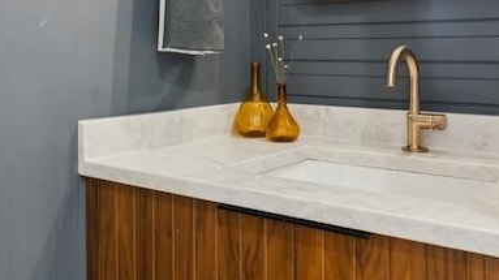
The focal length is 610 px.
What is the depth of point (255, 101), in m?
1.610
